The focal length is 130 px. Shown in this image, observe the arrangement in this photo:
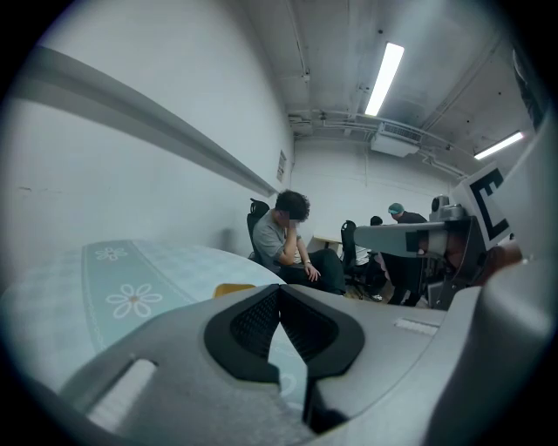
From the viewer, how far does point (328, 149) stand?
3.006 m

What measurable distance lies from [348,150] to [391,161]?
3.753 ft

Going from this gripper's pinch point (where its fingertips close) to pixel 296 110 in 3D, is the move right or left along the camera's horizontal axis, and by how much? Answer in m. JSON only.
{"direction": "right", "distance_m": 0.353}

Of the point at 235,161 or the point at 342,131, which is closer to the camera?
the point at 235,161

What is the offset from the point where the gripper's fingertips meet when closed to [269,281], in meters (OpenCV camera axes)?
(-0.045, 0.202, 0.408)

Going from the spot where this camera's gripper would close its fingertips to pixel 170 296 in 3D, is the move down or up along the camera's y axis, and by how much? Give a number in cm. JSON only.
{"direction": "down", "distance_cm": 16.6}

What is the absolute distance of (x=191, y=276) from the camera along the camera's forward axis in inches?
16.52

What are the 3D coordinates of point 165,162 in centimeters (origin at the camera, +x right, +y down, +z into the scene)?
(-74.6, -38.3, 66.4)

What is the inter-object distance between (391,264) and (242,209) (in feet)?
5.667

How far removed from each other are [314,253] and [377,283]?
1455 millimetres

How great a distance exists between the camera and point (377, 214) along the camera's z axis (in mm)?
2640

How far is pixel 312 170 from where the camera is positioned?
3.121 m

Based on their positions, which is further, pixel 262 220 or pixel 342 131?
pixel 342 131

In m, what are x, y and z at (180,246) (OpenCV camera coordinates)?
(-0.586, 0.157, 0.668)

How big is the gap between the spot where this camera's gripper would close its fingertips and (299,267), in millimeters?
886

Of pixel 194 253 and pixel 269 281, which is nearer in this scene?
pixel 269 281

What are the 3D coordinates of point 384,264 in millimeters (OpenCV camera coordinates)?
(143, 59, 144)

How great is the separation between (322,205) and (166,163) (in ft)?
9.611

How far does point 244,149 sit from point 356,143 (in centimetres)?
304.1

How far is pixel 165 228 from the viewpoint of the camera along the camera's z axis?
29.61 inches

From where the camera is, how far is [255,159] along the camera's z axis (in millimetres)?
1523

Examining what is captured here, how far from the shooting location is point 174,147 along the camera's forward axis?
697 mm

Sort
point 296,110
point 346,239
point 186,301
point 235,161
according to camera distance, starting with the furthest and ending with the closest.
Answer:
point 296,110 > point 346,239 > point 235,161 > point 186,301

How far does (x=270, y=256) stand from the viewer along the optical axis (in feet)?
3.137

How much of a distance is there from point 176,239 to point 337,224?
295.6 centimetres

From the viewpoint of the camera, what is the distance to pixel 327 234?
2.939 m

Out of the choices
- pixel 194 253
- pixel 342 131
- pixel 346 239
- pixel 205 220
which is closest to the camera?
pixel 194 253
